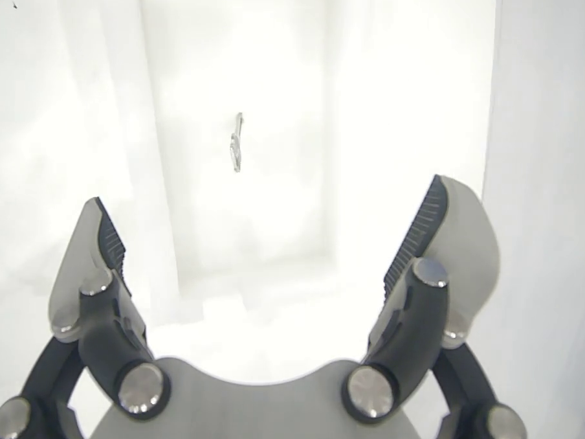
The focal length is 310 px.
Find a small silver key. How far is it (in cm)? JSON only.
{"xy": [236, 142], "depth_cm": 21.7}
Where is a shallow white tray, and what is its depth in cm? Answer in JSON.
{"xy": [120, 46], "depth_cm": 19.2}
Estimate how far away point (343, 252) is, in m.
0.24
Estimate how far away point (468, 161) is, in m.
0.28
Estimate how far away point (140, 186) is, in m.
0.21
